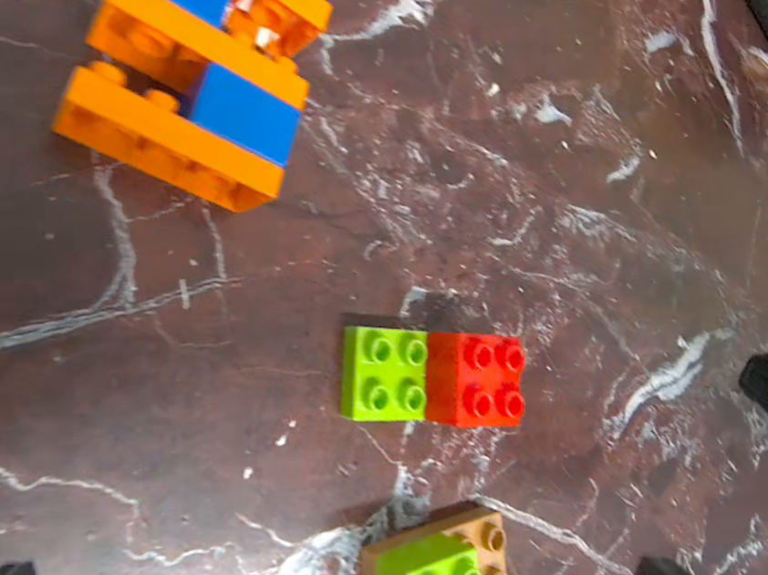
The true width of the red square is 3.6 centimetres.
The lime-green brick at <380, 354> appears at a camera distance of 22.7 centimetres.
